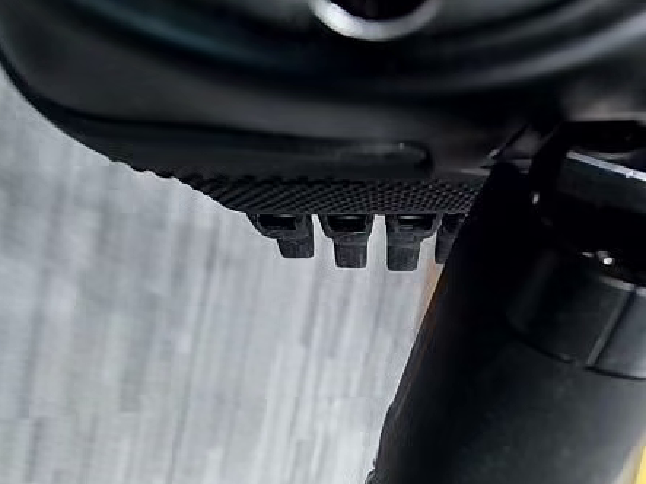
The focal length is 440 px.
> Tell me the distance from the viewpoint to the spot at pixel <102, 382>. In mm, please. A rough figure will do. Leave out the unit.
631
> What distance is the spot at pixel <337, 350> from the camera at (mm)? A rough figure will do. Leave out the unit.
987
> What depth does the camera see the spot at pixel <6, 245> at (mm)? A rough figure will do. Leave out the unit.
553
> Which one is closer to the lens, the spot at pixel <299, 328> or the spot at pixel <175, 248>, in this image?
spot at pixel <175, 248>
